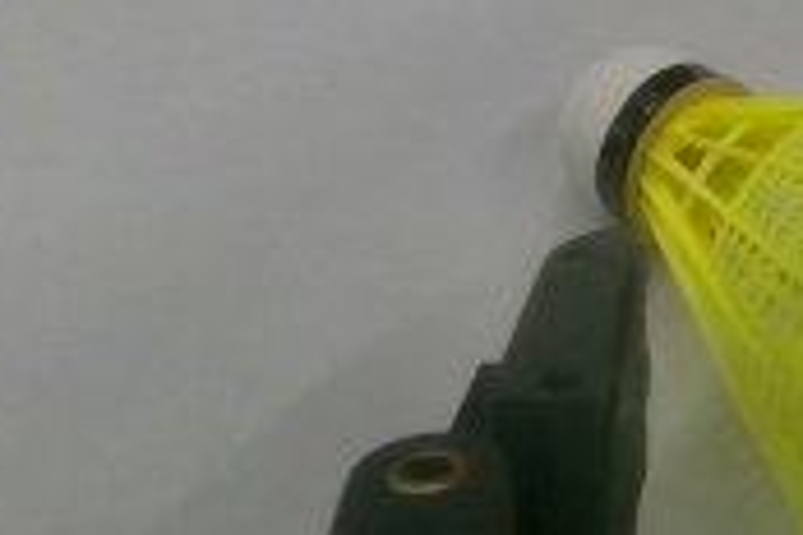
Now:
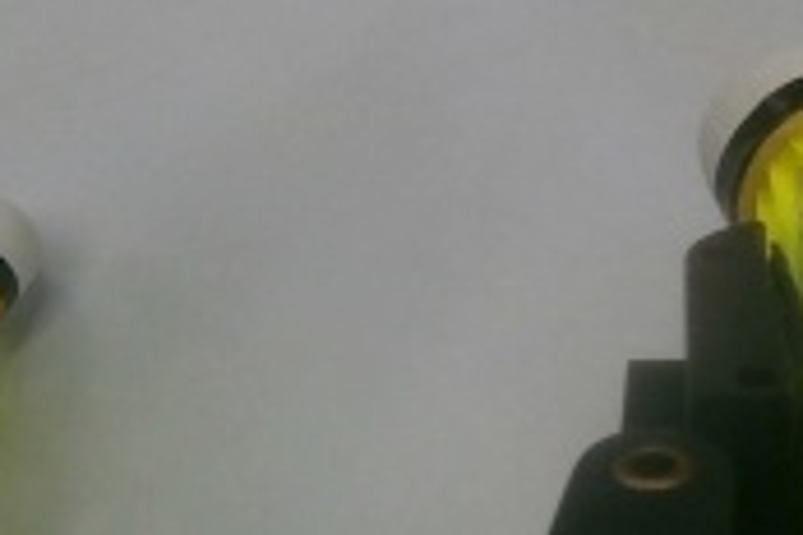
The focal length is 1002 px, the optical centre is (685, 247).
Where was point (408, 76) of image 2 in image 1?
[149, 137]
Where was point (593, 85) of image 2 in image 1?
[508, 138]
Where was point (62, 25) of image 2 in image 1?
out of view
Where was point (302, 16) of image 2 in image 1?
out of view
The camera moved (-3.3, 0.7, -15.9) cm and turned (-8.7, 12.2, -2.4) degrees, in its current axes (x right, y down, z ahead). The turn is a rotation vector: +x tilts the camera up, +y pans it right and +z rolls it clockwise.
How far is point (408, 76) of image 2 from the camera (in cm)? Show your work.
In image 1: (149, 137)
Lens distortion: small
Corrected for the turn = (149, 137) rotated by (8.7, -12.2, 2.4) degrees = (-182, -84)
Disparity in x = -182 - 408 = -590 px
Pixels from centre = -182 - 685 = -867 px
Depth = (focal length * move right - pixels from centre * move ahead) / disparity = (1002 * (-3.3) - (-867) * (-15.9)) / (-590) = (-3306.6 - 13785.3) / (-590) = -17091.9 / (-590) = 29.0 cm
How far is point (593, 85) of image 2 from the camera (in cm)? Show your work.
In image 1: (508, 138)
Lens distortion: small
Corrected for the turn = (508, 138) rotated by (8.7, -12.2, 2.4) degrees = (275, -46)
Disparity in x = 275 - 593 = -318 px
Pixels from centre = 275 - 685 = -410 px
Depth = (focal length * move right - pixels from centre * move ahead) / disparity = (1002 * (-3.3) - (-410) * (-15.9)) / (-318) = (-3306.6 - 6519) / (-318) = -9825.6 / (-318) = 30.9 cm
